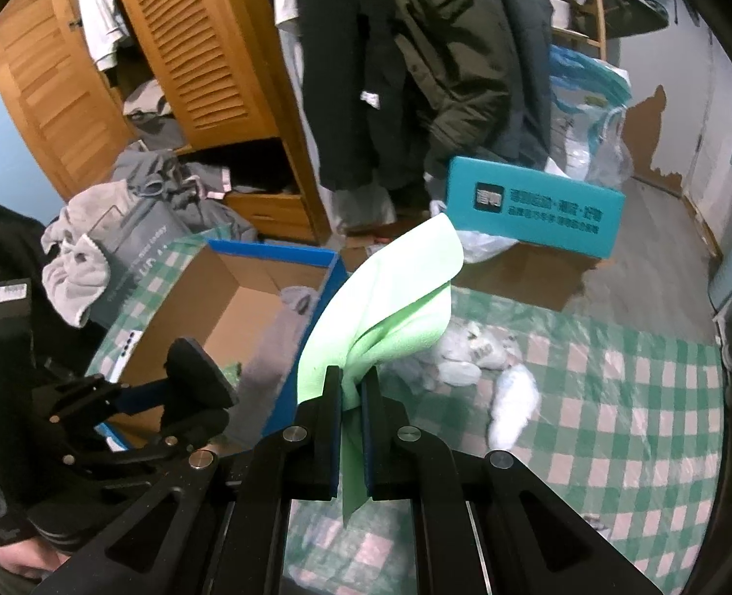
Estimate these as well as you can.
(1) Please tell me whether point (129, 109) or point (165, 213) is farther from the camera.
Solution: point (129, 109)
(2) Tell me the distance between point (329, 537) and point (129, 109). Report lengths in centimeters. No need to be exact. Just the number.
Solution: 138
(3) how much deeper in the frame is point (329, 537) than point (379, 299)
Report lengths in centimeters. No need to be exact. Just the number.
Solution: 10
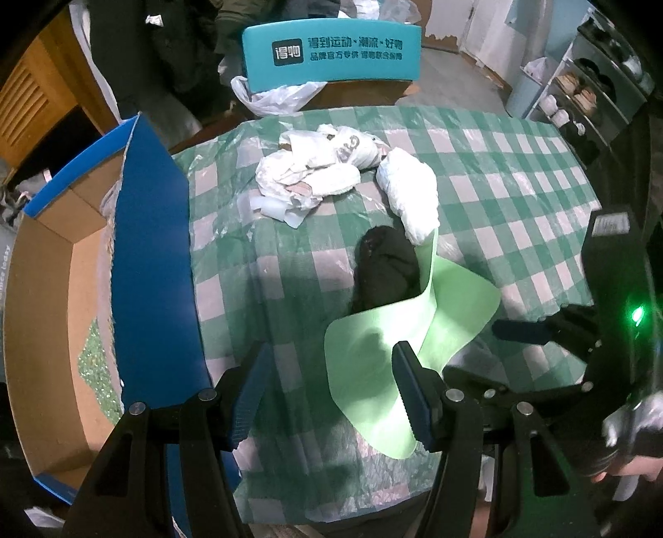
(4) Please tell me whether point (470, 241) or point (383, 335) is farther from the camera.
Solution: point (470, 241)
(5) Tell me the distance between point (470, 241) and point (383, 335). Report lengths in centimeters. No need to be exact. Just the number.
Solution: 15
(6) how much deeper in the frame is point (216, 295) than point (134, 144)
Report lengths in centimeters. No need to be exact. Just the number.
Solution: 8
